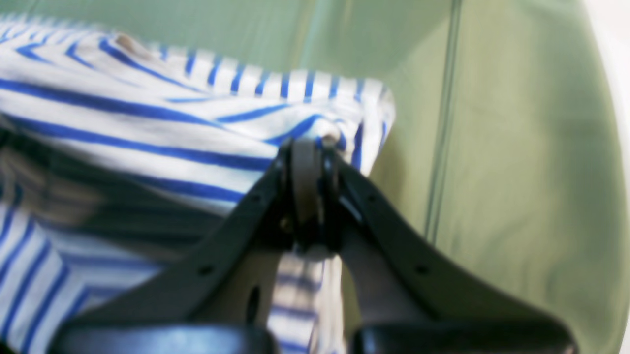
point 154,39 compared to point 504,92, nearer ... point 154,39
distance between point 198,73 and point 420,80 (mm) ... 191
nearer of point 420,80 and point 198,73 ... point 198,73
distance from camera to point 420,146 (mm) ... 225
camera depth of point 453,59 (mm) ... 258
point 558,137 depth (from camera) (mm) ... 244
